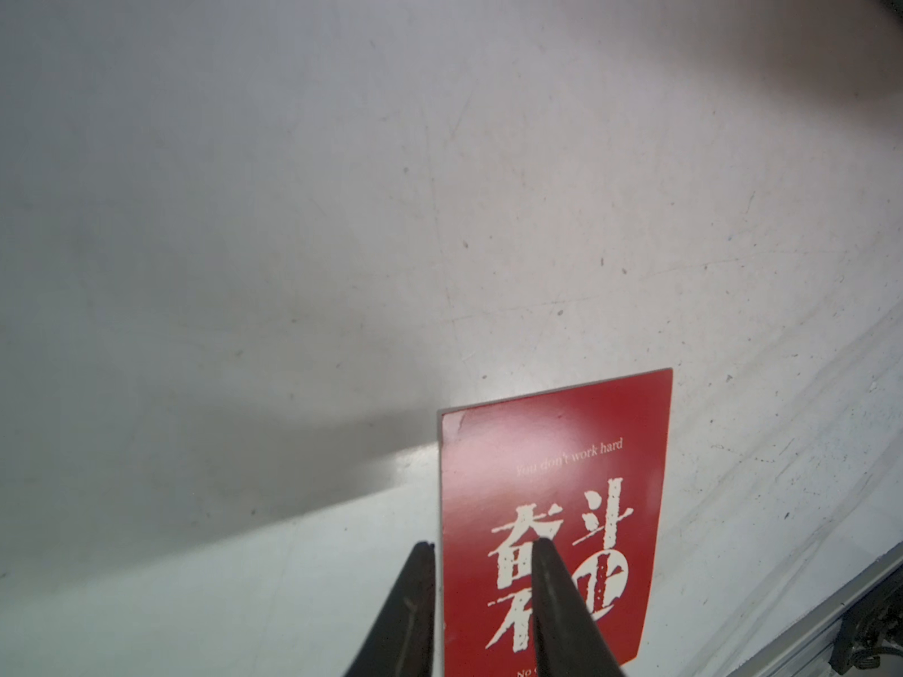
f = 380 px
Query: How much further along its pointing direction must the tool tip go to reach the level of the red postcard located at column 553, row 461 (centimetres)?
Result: About 4.1 centimetres.
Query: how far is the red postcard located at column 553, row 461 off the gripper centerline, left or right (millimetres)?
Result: Looks like 29 millimetres to the right.
